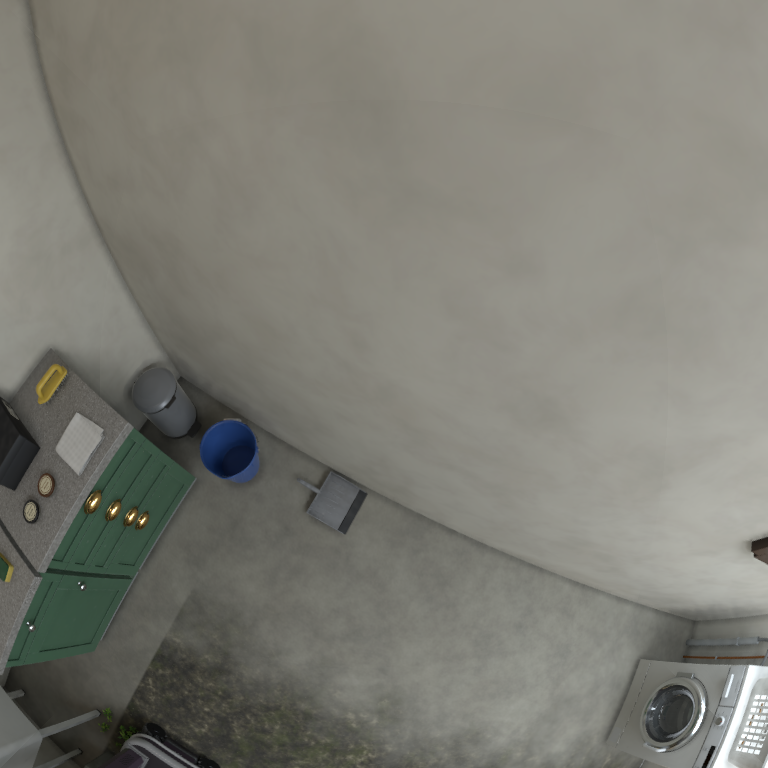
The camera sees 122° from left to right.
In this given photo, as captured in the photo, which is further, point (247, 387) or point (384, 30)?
point (247, 387)

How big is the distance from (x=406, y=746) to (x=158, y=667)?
50.50 inches

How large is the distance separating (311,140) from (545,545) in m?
1.605

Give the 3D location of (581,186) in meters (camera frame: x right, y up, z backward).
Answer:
(0.231, 0.231, -0.336)

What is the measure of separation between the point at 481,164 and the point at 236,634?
6.332ft

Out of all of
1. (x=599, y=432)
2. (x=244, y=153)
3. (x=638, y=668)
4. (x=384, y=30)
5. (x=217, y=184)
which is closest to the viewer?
(x=384, y=30)

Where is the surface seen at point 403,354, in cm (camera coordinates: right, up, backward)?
(4.2, 6.3, -76.8)

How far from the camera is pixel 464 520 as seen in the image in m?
1.526

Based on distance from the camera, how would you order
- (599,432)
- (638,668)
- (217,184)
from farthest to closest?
(638,668), (599,432), (217,184)

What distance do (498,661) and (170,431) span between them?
2.087 meters

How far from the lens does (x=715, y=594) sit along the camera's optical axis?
1021mm

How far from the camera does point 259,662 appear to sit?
128.4 cm

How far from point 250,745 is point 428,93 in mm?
2313

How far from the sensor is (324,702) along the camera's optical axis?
1.226m

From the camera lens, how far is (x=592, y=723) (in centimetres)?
118.5

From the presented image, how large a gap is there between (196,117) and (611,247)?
2.312 feet

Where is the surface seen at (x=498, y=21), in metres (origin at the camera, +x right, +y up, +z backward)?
(0.117, 0.371, -0.223)

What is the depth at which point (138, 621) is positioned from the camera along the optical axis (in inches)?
49.19

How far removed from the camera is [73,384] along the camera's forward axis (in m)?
0.935

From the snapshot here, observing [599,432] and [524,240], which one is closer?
[524,240]

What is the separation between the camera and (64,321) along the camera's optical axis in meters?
1.008

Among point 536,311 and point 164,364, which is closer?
point 536,311

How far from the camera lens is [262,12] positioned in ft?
0.920
